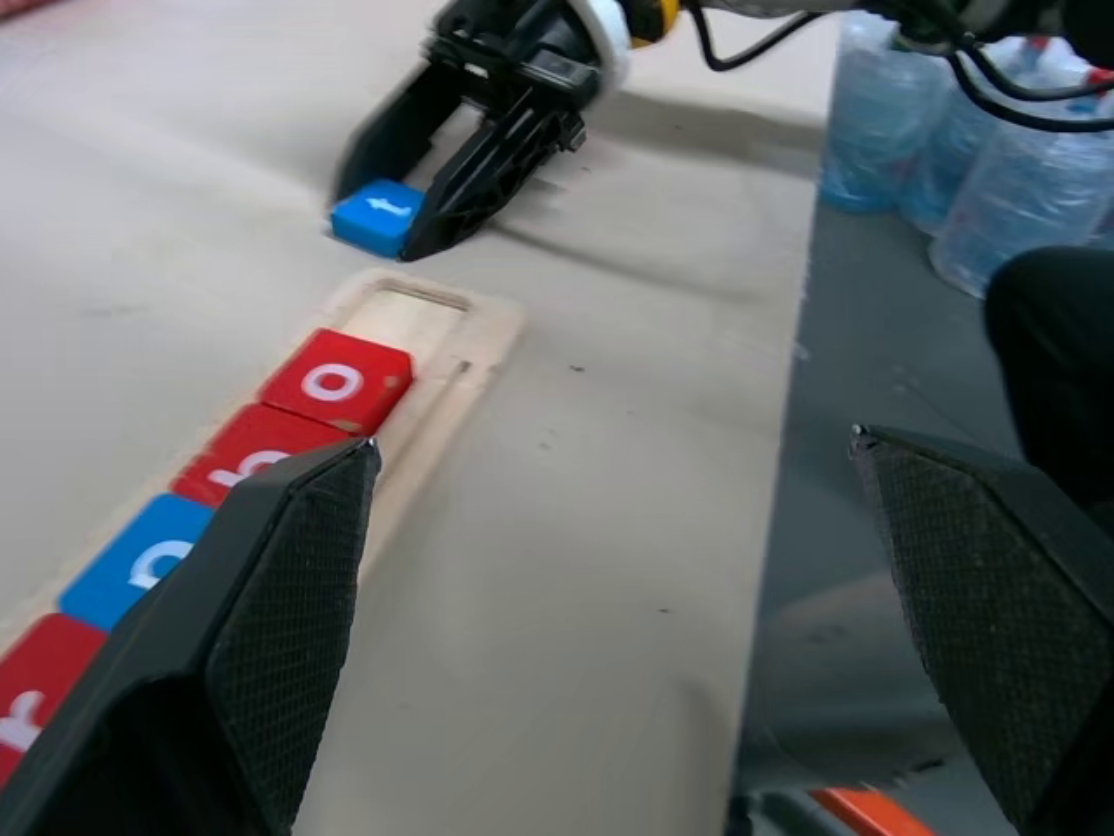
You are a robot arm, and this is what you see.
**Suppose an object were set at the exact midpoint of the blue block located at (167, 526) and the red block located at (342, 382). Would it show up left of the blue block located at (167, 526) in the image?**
No.

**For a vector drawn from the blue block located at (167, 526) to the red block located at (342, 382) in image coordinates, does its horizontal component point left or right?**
Right.

